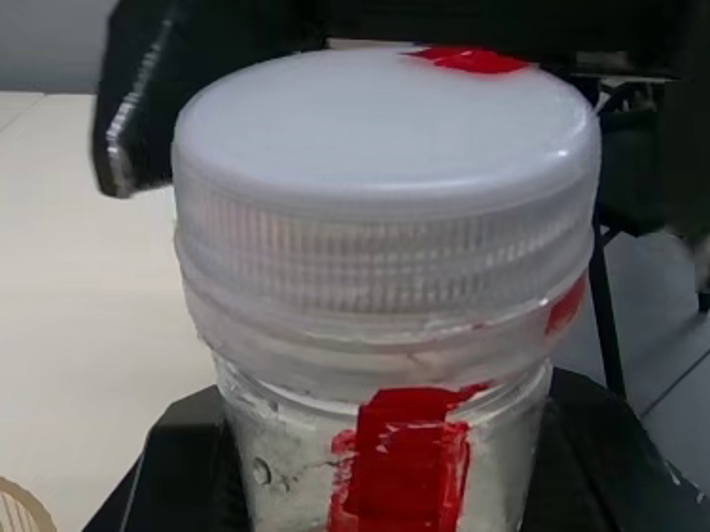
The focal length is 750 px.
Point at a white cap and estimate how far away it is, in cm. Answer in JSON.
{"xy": [370, 192], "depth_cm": 5.2}
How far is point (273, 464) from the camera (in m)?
0.069
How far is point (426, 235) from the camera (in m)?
0.053
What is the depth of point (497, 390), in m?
0.062
